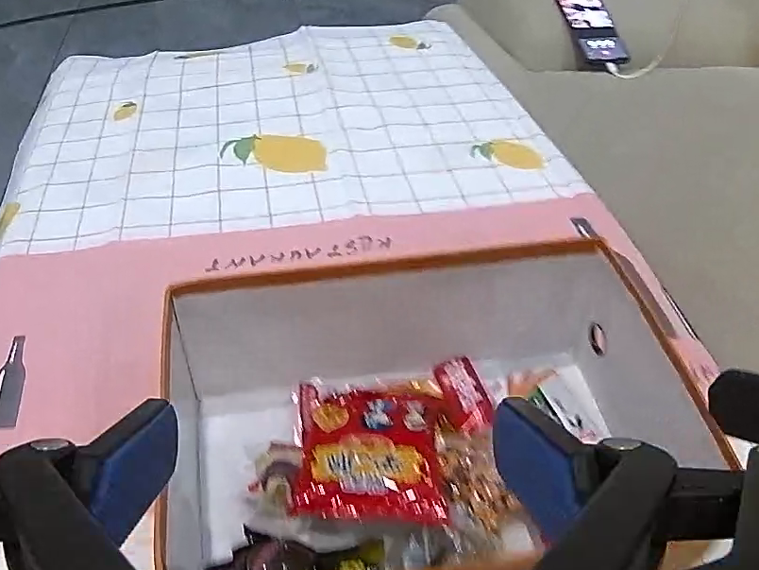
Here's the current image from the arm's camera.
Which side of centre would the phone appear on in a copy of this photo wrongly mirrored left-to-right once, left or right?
Left.
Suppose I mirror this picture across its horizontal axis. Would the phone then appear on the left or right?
Right.
